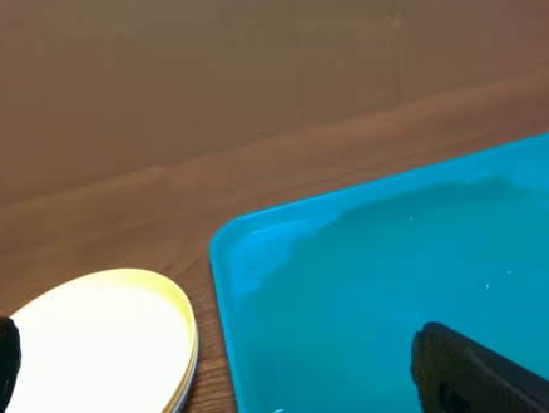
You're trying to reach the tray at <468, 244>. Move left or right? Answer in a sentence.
Relative to the end effector, the tray at <468, 244> falls on the right.
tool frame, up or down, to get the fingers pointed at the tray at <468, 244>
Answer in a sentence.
To aim directly at the tray at <468, 244>, the end effector must shift, in its own frame, down.
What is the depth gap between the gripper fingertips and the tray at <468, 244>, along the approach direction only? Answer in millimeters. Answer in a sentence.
Along the tool axis, the tray at <468, 244> sits beyond the tool tip by 206 millimeters.
